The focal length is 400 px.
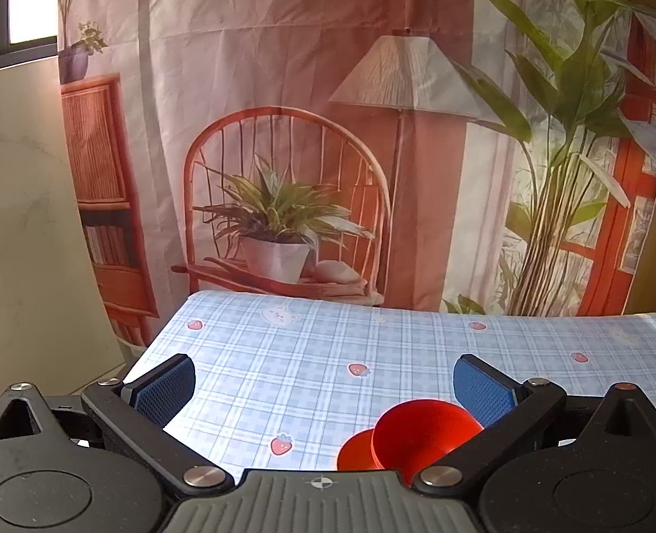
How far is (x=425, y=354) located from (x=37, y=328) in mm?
1081

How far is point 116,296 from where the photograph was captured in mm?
971

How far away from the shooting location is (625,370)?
19.54 inches

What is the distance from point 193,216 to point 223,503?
2.641ft

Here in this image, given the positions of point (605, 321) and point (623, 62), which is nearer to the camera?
point (623, 62)

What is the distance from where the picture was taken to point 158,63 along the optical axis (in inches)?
25.52

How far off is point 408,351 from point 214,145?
0.50 m

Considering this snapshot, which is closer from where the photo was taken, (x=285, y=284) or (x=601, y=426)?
(x=601, y=426)

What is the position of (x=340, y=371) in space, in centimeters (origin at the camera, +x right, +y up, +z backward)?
(1.7, -14.6, -54.2)

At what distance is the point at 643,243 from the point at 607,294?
0.413 feet

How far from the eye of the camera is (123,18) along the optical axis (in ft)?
2.01

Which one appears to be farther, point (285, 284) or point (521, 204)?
point (285, 284)

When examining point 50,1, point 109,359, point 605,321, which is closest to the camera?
point 605,321

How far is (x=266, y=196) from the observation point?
733 mm

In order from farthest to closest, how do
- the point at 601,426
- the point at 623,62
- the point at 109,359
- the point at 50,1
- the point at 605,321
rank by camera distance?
the point at 109,359, the point at 50,1, the point at 605,321, the point at 623,62, the point at 601,426

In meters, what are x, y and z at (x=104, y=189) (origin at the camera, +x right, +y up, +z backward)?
(-0.521, 0.178, -0.817)

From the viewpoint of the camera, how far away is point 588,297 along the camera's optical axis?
0.67 meters

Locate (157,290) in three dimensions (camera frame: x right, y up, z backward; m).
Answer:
(-0.416, -0.059, -0.915)

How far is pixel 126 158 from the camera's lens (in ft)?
2.51

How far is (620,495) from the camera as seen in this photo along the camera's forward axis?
4.5 centimetres

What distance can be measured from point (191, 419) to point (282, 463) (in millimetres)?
132

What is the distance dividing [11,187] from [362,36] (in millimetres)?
929

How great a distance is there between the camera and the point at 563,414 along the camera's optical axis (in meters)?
0.09
